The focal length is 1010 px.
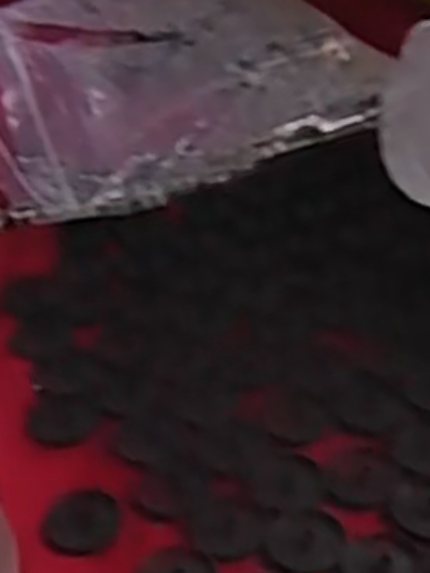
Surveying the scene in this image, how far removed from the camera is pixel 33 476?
45.9cm

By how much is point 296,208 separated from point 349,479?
21.0cm

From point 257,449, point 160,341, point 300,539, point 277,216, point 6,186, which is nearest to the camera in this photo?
point 300,539

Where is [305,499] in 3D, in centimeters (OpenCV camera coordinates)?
(4.0, 9.4, 43.4)

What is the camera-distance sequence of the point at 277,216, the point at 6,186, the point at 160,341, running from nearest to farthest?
the point at 160,341 < the point at 277,216 < the point at 6,186

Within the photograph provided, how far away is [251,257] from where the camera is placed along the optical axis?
1.891 ft

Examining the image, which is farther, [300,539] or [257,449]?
[257,449]

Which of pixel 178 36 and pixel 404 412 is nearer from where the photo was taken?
pixel 404 412

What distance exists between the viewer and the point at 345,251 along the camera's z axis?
563 mm

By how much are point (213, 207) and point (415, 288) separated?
0.143 m

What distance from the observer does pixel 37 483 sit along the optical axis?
1.491ft

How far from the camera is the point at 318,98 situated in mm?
670

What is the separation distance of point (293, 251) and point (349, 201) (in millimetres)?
55

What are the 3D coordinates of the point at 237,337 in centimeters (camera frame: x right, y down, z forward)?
(1.2, 2.7, 52.2)

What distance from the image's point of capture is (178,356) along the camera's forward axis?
20.33 inches

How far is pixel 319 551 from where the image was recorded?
40.9 centimetres

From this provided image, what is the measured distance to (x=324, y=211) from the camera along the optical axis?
594 millimetres

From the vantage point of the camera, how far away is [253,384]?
1.609ft

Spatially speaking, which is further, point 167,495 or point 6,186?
point 6,186

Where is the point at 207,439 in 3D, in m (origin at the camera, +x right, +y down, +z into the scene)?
(-0.003, 0.071, 0.465)

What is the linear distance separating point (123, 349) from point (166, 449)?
7.9 cm

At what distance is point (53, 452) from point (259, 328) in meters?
0.125

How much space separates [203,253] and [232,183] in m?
0.068
